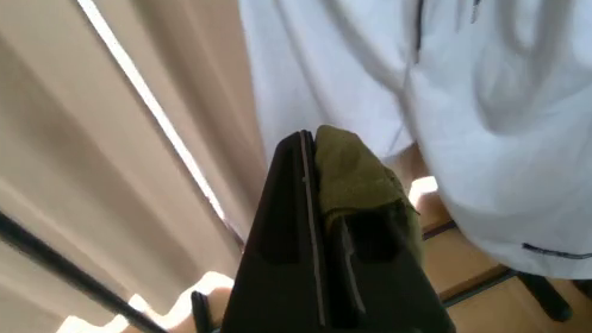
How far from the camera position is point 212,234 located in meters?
0.793

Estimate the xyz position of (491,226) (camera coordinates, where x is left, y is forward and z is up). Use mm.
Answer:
(-300, 603, -92)

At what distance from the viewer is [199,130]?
56.7 centimetres

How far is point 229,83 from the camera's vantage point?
573mm

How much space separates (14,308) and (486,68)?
992 millimetres

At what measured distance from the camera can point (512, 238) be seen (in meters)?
0.622

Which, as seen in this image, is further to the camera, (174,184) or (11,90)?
(174,184)

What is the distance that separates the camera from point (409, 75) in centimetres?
46.6

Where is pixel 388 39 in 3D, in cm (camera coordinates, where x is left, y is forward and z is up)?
(-10.4, 43.6, 14.4)

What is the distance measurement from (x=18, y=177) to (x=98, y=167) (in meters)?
0.118

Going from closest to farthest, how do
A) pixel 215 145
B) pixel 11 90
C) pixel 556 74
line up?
pixel 556 74
pixel 11 90
pixel 215 145

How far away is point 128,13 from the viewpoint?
40.8 centimetres

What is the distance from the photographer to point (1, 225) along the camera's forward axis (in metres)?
0.372

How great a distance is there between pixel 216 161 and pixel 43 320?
61.7 cm

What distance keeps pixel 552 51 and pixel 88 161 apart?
63.0 cm

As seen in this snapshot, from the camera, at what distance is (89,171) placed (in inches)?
24.28

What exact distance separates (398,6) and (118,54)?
324 millimetres

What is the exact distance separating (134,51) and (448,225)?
2.719 ft

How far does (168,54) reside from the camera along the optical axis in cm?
47.7

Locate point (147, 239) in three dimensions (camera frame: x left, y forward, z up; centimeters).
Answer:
(30.9, 78.6, -15.1)

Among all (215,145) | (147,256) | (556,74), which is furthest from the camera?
(147,256)

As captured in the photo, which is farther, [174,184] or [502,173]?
[174,184]
